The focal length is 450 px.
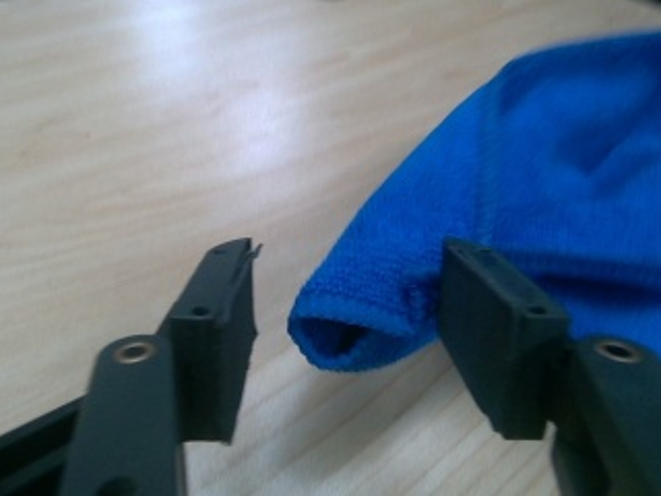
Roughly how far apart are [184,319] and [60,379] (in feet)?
0.313

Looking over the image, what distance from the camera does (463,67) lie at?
0.304 meters

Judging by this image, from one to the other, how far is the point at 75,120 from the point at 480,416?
227 mm

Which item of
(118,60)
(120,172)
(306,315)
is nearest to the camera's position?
(306,315)

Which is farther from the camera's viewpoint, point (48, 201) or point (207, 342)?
point (48, 201)

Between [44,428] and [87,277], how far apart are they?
0.112 meters

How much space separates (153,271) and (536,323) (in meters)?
0.137

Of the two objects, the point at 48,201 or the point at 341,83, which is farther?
the point at 341,83

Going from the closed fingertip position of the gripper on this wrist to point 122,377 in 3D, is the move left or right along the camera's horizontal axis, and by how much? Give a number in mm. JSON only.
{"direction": "left", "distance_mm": 31}

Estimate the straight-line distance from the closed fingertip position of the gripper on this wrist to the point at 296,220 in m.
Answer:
0.083

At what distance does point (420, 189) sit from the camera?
143mm

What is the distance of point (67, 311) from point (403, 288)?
4.70 inches

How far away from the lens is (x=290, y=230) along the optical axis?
0.189m

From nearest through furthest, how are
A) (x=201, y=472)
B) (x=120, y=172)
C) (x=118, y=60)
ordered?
(x=201, y=472), (x=120, y=172), (x=118, y=60)

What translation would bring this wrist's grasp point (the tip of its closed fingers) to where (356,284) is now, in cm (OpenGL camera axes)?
(0.3, -0.1, 1.3)

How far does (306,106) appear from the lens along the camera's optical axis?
0.252 m

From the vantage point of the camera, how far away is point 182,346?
0.230ft

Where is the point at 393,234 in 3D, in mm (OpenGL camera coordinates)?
(16, 4, -119)

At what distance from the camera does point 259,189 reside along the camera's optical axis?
0.203m

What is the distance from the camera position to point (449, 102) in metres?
0.272

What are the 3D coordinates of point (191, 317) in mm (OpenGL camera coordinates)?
(-22, -11, -70)

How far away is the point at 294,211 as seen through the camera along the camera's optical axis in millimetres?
197

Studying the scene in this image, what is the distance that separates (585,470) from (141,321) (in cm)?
13.4

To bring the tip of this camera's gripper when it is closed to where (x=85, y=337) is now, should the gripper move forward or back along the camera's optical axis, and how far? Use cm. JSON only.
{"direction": "forward", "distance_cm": 3.2}

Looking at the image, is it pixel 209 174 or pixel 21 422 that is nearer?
pixel 21 422

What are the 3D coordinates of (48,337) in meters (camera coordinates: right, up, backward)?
(-0.095, -0.030, -0.144)

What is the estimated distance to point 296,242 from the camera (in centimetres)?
18.5
